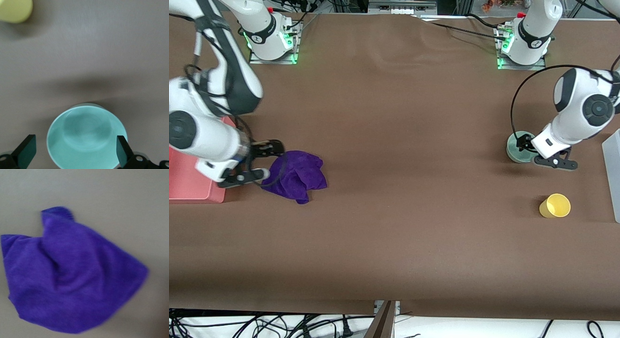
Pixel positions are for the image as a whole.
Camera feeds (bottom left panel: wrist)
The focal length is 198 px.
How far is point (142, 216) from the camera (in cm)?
28.3
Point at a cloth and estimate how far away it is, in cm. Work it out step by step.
Pixel: (67, 283)
Endpoints: (5, 234), (113, 313)
Span in the image = √((113 − 5)² + (313 − 234)²) = 134 px
Actual span ≈ 20.7 cm
Depth = focal length × actual span ÷ span in the image = 198 × 20.7 ÷ 134 = 30.6 cm
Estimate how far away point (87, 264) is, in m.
0.284
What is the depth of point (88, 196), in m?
0.280
